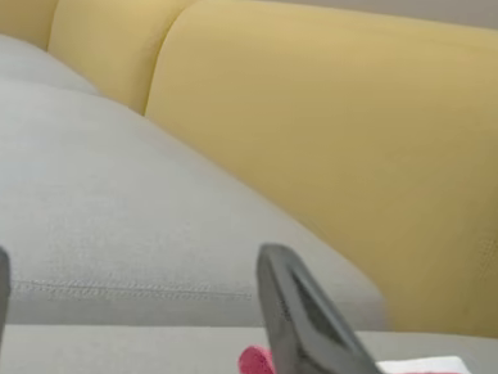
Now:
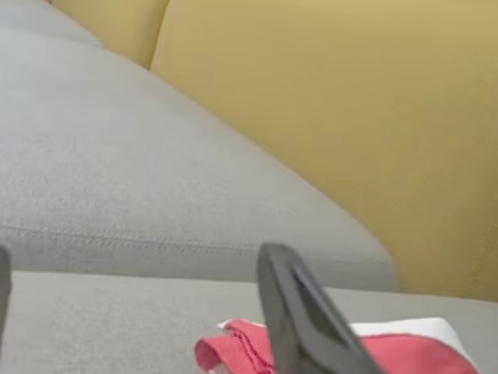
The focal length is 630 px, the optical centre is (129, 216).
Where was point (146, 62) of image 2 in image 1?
[141, 108]
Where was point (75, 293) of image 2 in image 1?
[72, 346]
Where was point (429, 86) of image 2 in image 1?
[411, 129]
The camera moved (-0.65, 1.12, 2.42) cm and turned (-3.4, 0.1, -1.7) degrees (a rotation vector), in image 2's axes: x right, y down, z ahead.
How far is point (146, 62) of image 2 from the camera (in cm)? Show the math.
Match in image 1: (141, 108)
Lens distortion: small
With the camera's turn undone = (141, 108) rotated by (3.4, -0.1, 1.7) degrees = (144, 69)
Disparity in y = 69 - 62 = 7 px, too small to triangulate
Estimated depth ≈ 170.1 cm
